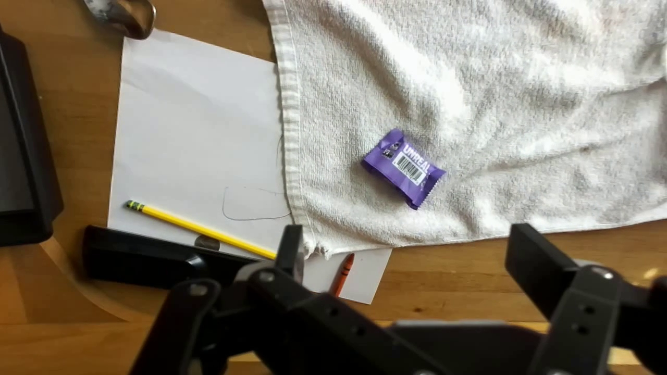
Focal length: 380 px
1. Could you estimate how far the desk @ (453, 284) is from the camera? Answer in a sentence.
In this image, the depth of the desk @ (453, 284) is roughly 42.0 centimeters.
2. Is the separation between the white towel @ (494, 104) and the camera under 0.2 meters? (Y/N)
N
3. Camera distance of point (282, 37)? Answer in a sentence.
The camera sees point (282, 37) at a depth of 32.0 centimeters.
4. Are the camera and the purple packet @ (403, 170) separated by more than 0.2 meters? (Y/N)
Y
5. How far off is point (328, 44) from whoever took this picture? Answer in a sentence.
In this image, the depth of point (328, 44) is roughly 32.4 centimeters.
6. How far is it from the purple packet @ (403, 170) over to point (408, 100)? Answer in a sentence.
Between the purple packet @ (403, 170) and point (408, 100), the distance is 6.2 centimeters.
